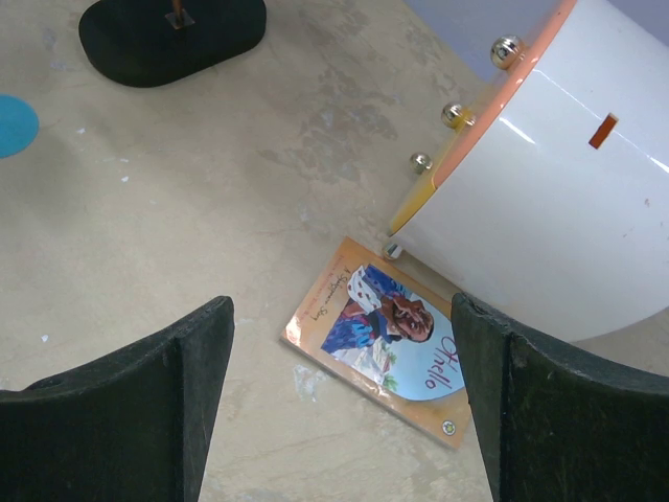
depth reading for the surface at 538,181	25 cm.
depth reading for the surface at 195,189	43 cm.
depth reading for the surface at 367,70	54 cm.
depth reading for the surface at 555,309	31 cm.
